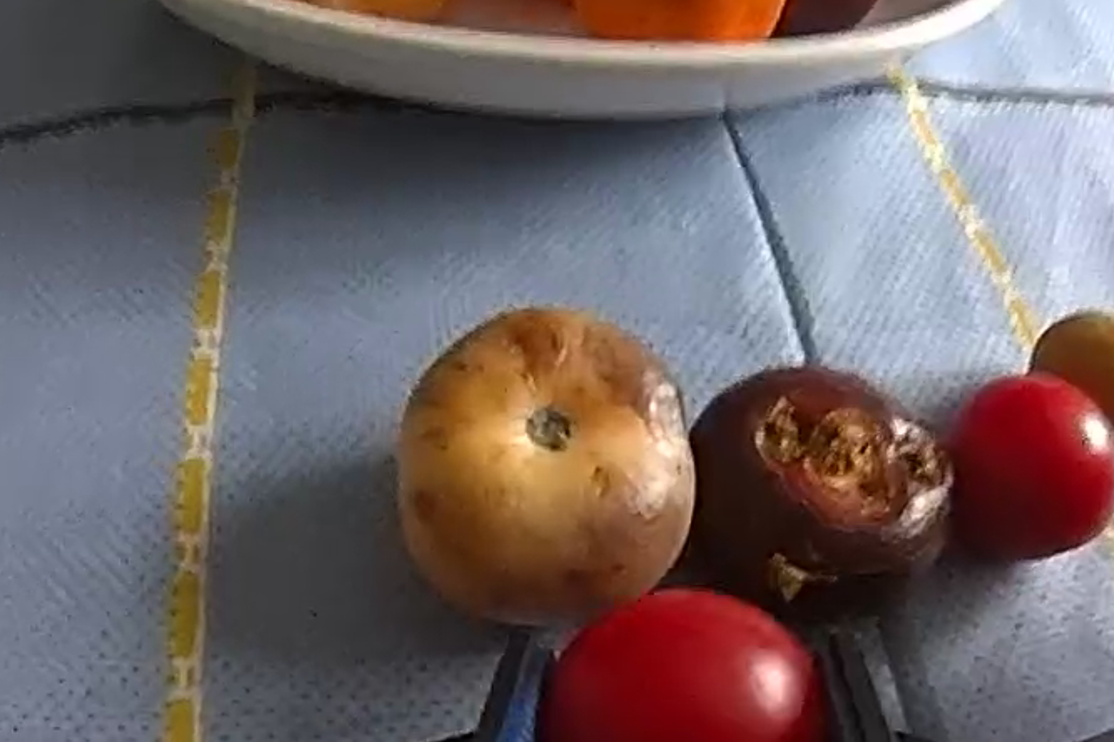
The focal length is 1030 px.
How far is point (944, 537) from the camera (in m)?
0.148
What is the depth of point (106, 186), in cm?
18.3
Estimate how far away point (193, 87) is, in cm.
20.5
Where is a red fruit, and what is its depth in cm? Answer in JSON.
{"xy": [1032, 447], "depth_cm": 15.2}
